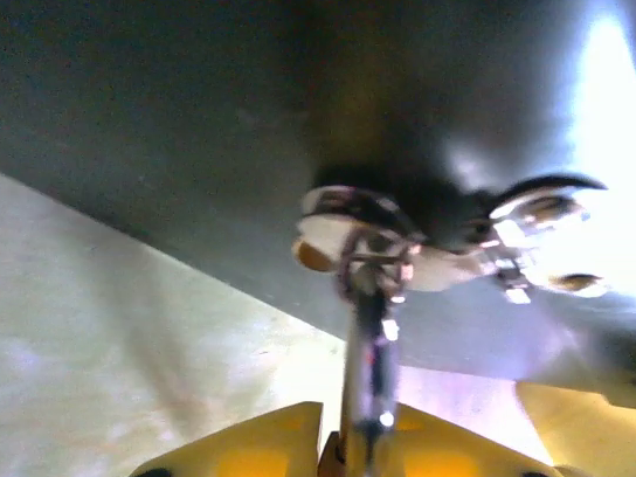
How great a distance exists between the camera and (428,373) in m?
0.193

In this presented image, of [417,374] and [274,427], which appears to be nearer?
[274,427]

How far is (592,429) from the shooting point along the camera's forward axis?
0.151 metres

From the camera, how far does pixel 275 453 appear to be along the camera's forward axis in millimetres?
70

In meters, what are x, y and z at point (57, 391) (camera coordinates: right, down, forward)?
(-0.045, 0.026, 0.080)

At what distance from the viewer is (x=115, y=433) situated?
87 mm

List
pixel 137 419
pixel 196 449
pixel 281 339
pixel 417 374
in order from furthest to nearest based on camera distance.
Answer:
1. pixel 417 374
2. pixel 281 339
3. pixel 137 419
4. pixel 196 449

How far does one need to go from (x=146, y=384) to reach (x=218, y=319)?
0.021 metres

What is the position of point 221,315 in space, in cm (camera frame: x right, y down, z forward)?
(-2.2, 1.8, 10.8)

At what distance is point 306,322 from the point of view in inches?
5.11

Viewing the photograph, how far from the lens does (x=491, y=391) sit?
0.258 m

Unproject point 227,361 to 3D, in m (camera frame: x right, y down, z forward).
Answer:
(-0.021, 0.029, 0.109)

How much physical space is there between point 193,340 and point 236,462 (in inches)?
1.42

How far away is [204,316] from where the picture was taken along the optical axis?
0.342ft

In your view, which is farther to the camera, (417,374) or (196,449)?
(417,374)

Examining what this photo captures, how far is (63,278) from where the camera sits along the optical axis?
0.267 ft

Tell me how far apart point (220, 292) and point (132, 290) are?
22mm

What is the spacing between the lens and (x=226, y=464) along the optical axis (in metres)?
0.071

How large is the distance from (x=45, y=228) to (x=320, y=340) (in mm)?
81

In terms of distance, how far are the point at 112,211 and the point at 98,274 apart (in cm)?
1.2

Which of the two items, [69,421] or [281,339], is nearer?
[69,421]

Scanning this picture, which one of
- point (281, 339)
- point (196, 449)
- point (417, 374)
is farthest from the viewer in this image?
point (417, 374)

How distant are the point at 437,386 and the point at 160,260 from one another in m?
0.149
